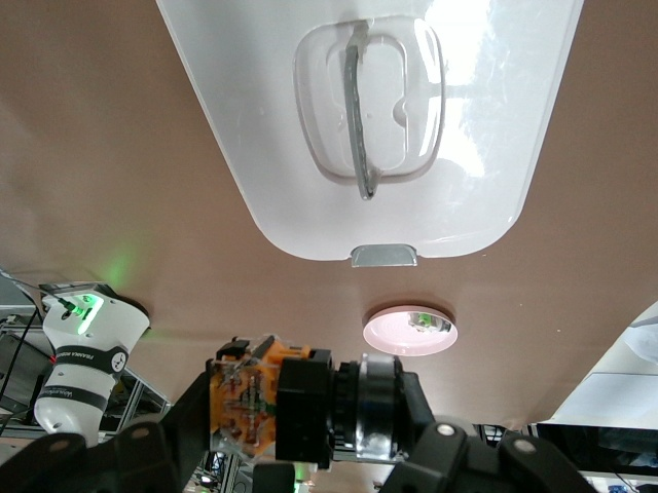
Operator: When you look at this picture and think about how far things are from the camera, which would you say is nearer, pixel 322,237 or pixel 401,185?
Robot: pixel 401,185
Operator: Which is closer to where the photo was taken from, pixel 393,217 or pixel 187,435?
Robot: pixel 187,435
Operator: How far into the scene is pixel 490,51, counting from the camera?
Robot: about 233 millimeters
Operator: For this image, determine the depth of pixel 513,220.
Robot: about 339 millimeters
